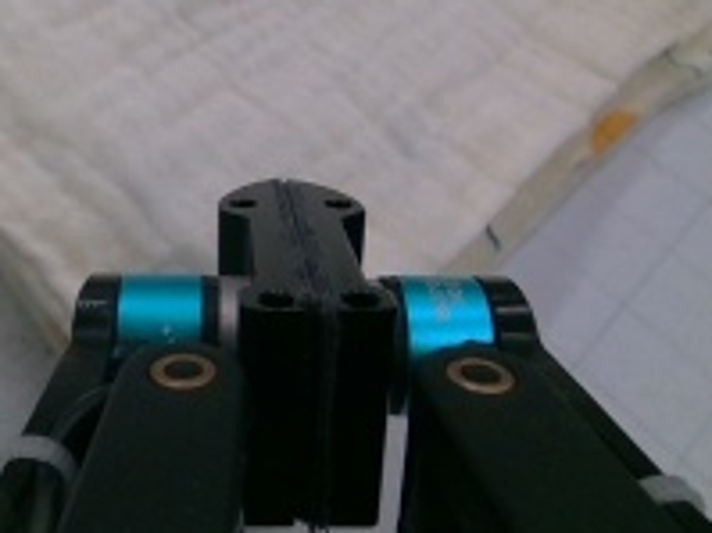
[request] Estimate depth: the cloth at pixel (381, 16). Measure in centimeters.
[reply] 19.6 centimetres
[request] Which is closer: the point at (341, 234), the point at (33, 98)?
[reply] The point at (341, 234)
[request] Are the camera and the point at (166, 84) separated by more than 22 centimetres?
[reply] No
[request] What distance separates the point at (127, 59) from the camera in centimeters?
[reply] 16.5 centimetres
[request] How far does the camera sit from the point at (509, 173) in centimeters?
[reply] 18.1 centimetres
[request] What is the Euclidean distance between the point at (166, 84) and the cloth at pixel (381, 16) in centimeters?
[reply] 6.1 centimetres
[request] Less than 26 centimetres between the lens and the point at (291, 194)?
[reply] Yes
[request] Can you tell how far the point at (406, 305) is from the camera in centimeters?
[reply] 8.8 centimetres
